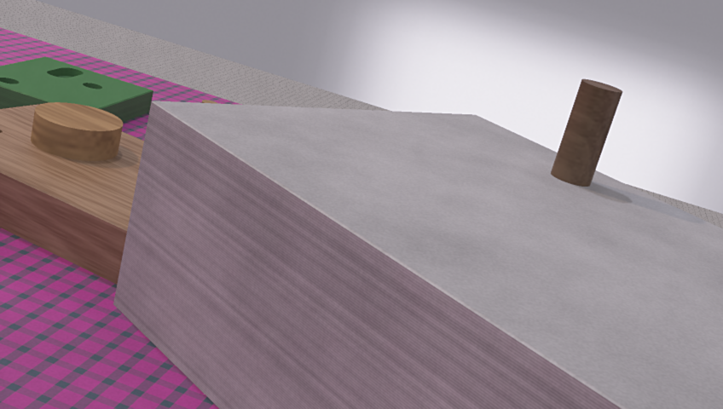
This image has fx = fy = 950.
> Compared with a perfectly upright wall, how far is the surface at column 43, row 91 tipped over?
Approx. 90 deg.
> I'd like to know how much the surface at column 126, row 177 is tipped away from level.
Approx. 0 deg.
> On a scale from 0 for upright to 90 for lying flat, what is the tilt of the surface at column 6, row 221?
Approx. 0 deg.
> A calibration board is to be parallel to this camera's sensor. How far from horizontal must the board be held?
Approx. 72 deg.
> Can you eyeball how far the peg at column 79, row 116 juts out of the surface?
Approx. 1.2cm.
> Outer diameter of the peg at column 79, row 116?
Approx. 3.3cm.
